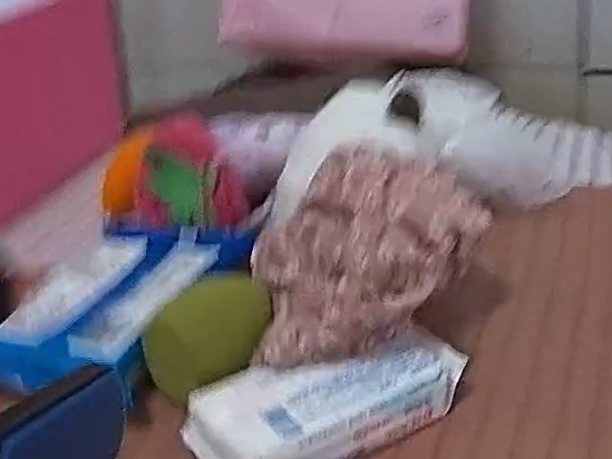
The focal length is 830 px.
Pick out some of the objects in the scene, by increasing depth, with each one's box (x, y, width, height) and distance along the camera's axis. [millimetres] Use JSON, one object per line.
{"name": "green ball", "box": [143, 274, 130, 129], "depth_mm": 277}
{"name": "pink scrunchie", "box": [252, 147, 238, 221], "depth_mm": 290}

